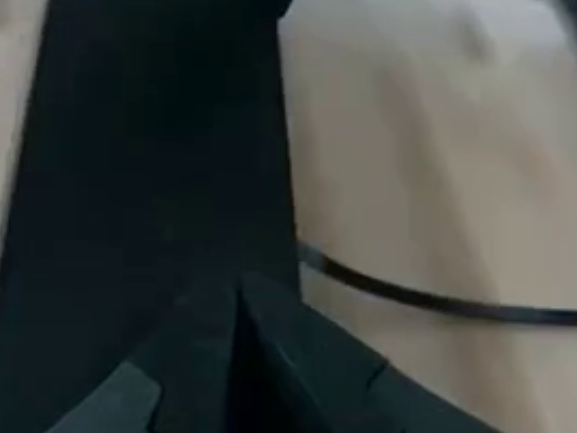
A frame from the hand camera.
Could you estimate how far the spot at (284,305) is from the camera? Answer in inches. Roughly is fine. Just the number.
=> 4
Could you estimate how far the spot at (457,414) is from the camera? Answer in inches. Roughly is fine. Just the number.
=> 3
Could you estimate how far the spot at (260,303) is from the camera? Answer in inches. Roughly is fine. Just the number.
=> 4
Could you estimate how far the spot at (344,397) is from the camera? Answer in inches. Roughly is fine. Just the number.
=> 3
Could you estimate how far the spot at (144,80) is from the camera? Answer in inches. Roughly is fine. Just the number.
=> 6
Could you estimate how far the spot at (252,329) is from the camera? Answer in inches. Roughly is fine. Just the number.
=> 4
